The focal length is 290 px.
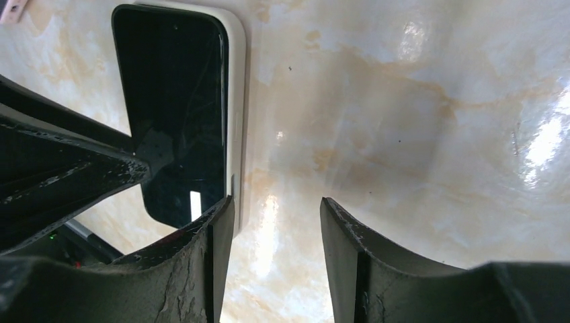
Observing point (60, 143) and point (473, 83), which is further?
point (60, 143)

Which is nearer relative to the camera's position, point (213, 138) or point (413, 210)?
point (413, 210)

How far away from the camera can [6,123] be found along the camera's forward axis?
117 millimetres

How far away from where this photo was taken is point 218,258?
11.1 cm

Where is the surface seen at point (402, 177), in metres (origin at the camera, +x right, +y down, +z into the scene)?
(0.054, 0.007, 0.135)

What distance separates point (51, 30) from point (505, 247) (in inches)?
13.11

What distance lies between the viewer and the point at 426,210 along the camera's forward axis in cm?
13.5

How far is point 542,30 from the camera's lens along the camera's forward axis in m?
0.093

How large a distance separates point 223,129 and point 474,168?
122 mm

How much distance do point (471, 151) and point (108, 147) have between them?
17.6cm

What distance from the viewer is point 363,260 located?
75 millimetres

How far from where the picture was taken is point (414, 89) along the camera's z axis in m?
0.118

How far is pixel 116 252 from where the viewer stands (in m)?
0.344

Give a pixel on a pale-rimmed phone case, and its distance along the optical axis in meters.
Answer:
(236, 80), 0.152 meters

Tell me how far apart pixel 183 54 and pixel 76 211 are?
10.0 centimetres

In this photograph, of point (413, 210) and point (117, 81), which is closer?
point (413, 210)

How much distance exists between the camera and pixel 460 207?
12.7cm

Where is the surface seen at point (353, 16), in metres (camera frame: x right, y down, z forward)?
(0.028, -0.060, 0.118)
